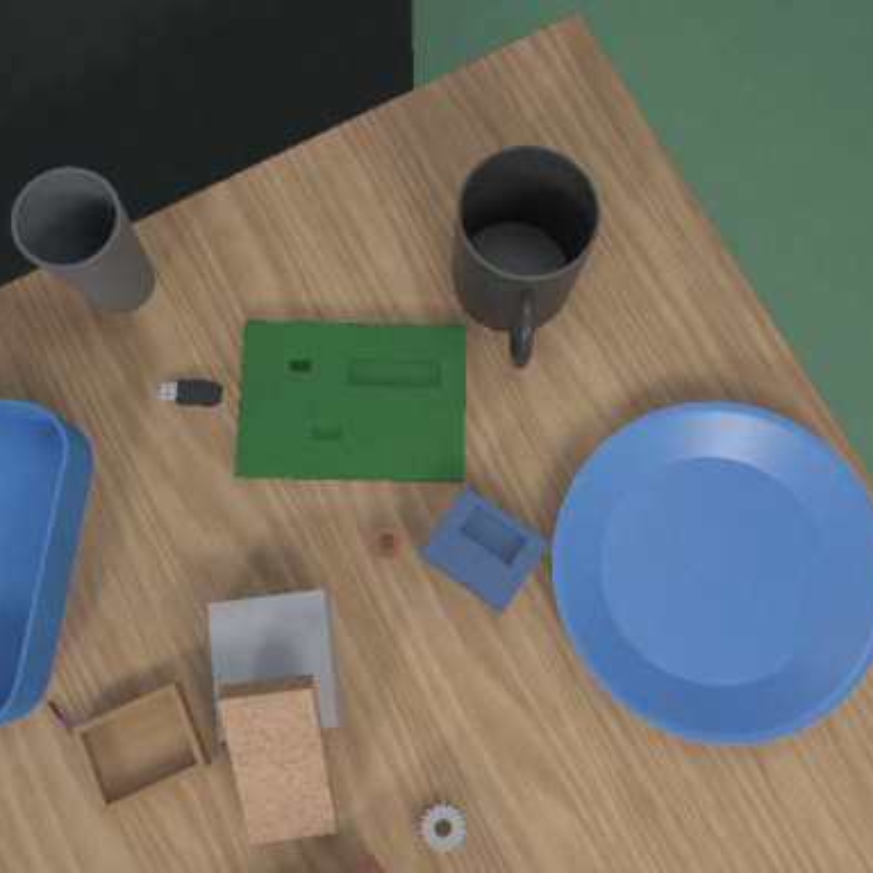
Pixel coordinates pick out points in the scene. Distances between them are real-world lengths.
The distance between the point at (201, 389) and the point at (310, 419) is 8cm.
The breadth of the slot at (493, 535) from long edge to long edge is 2cm.
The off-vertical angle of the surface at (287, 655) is 90 degrees.
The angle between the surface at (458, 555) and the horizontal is 0 degrees.
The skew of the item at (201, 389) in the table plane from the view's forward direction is 88 degrees.
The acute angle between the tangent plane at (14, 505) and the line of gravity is 90 degrees.
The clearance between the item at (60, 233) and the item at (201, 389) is 6cm.
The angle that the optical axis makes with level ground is 79 degrees.
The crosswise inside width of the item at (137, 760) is 5cm.
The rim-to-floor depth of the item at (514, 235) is 11cm.
